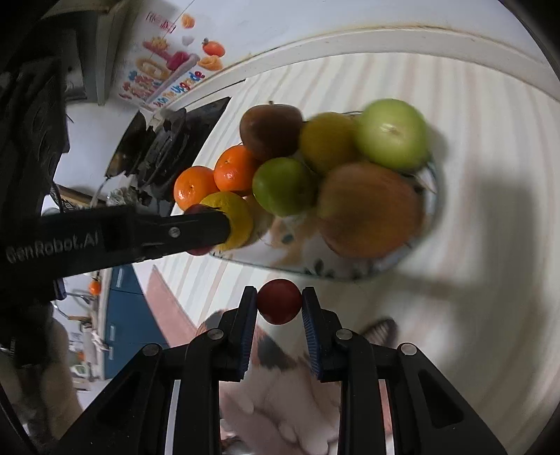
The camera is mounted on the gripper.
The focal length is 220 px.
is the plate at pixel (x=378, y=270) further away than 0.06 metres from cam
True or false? True.
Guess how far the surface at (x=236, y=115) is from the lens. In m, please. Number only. 0.369
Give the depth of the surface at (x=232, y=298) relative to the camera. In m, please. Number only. 0.250
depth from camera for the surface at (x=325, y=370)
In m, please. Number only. 0.063
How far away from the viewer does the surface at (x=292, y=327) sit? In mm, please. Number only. 194
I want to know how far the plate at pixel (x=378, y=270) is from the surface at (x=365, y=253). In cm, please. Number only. 2.2
